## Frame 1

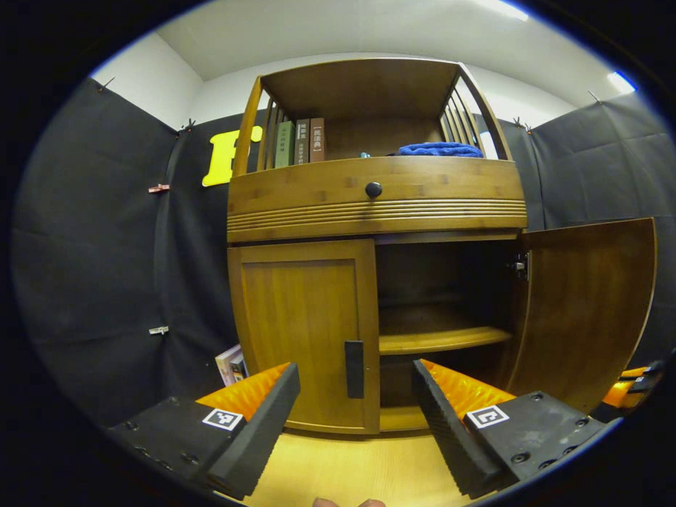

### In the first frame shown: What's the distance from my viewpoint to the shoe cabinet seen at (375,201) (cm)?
36.4 centimeters

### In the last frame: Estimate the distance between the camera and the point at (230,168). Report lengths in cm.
86.7 centimeters

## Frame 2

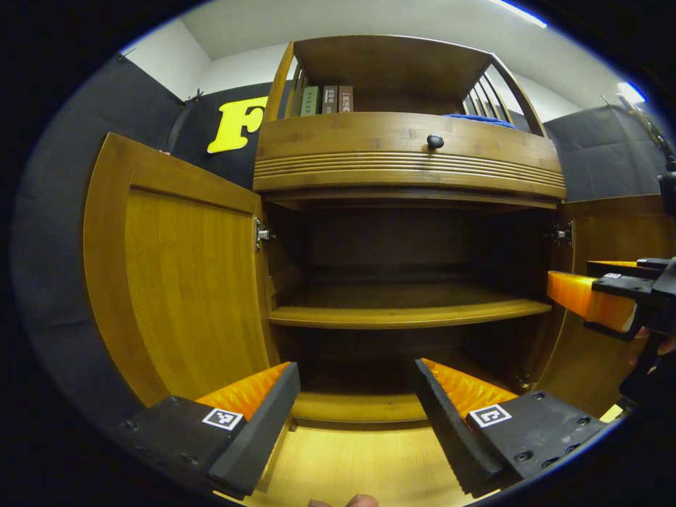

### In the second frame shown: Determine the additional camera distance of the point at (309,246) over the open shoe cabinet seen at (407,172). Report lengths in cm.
37.6 centimeters

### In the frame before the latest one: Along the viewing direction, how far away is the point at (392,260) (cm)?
71.1 centimeters

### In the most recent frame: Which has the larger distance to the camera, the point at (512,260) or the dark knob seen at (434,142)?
the point at (512,260)

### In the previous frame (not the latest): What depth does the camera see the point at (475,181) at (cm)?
32.9 centimeters

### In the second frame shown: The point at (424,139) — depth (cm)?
30.1 centimeters

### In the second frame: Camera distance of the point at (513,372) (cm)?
37.5 centimeters

